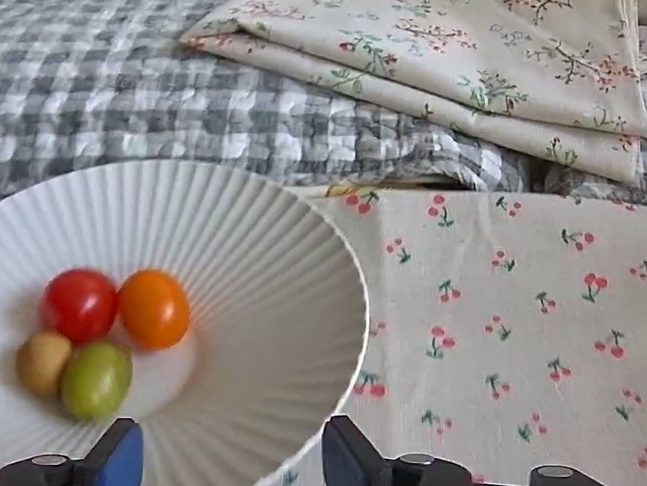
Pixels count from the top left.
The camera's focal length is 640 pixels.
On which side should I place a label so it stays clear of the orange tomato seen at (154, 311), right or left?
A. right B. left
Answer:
A.
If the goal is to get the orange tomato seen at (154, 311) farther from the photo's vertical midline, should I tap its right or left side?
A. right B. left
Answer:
A.
